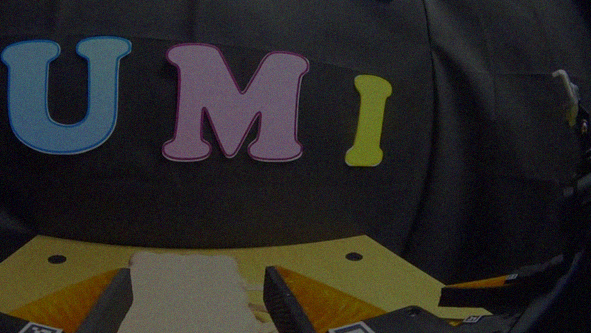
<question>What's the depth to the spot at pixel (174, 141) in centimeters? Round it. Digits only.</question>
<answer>58</answer>
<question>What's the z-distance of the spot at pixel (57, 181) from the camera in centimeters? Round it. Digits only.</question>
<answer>50</answer>
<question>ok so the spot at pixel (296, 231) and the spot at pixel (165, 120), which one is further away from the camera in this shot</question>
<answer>spot at pixel (296, 231)</answer>
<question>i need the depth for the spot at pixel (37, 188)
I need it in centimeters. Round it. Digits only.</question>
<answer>48</answer>
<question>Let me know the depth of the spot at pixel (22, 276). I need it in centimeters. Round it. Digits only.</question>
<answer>38</answer>
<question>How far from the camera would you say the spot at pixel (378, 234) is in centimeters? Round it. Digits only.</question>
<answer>100</answer>
